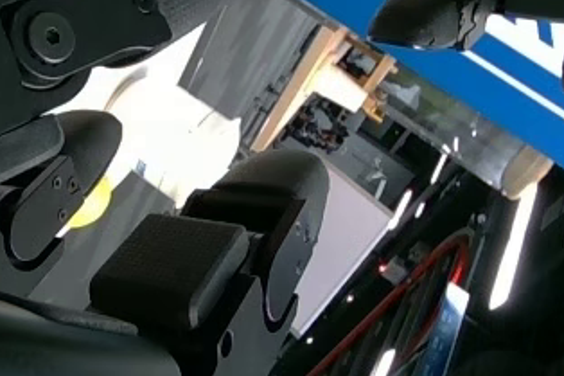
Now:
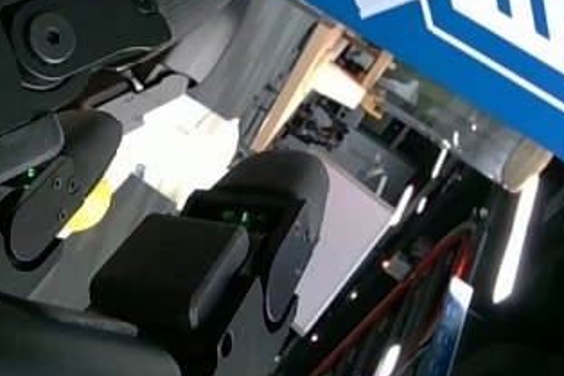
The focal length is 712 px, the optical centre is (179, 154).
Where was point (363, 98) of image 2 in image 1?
[364, 101]
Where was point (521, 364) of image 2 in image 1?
[516, 371]
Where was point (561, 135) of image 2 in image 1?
[562, 143]
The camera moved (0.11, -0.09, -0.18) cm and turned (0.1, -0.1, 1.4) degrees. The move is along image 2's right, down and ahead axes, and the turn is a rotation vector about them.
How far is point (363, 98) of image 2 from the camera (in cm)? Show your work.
Same point in image 1: (364, 101)
Lens distortion: small
With the camera's turn undone = (364, 101) rotated by (-0.1, 0.1, -1.4) degrees = (364, 98)
Shift in x = 364 − 363 = 1 px, too small to triangulate
Depth ≈ 147.6 cm
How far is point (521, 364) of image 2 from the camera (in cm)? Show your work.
Same point in image 1: (516, 371)
Lens distortion: small
With the camera's turn undone = (516, 371) rotated by (-0.1, 0.1, -1.4) degrees = (523, 364)
Shift in x = 523 − 521 = 2 px, too small to triangulate
Depth ≈ 349.6 cm
